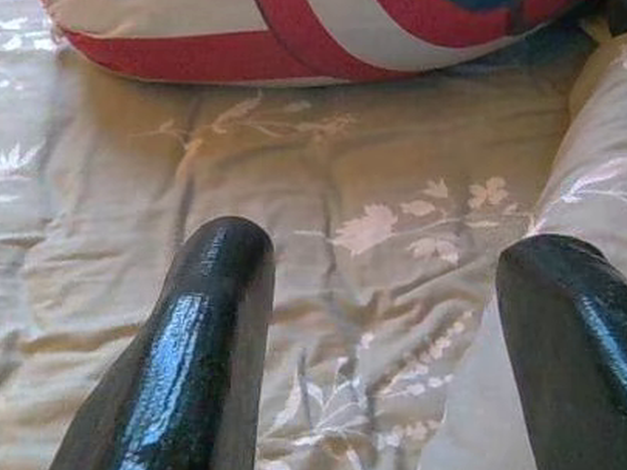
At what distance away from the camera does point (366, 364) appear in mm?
501

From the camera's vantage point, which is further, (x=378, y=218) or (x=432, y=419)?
(x=378, y=218)

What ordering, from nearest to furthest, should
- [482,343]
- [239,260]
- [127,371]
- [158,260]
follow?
1. [127,371]
2. [239,260]
3. [482,343]
4. [158,260]

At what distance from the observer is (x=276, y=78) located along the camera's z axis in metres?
0.68

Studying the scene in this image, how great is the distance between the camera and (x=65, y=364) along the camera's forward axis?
0.51 meters

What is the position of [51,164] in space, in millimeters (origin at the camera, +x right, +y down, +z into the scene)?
(-272, -74, 657)

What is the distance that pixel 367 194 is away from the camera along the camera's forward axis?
62.7 centimetres

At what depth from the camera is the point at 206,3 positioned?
24.12 inches

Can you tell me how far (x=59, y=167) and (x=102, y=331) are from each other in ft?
0.71

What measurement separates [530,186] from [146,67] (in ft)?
1.40

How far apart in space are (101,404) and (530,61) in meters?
0.76

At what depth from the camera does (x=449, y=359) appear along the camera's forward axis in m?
0.50

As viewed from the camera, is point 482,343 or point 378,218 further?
point 378,218

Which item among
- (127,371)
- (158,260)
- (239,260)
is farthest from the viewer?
(158,260)

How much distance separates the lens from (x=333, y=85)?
0.72m

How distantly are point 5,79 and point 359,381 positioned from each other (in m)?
0.57

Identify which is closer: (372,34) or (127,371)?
(127,371)

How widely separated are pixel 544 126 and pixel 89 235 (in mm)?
485

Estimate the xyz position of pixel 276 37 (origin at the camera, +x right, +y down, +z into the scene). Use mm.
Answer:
(-37, -200, 626)

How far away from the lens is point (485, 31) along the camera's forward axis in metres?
0.63

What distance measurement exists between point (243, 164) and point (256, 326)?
57.9 cm

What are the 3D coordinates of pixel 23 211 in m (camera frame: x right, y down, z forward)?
(-0.282, -0.024, 0.617)

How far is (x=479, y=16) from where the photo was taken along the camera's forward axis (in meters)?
0.62
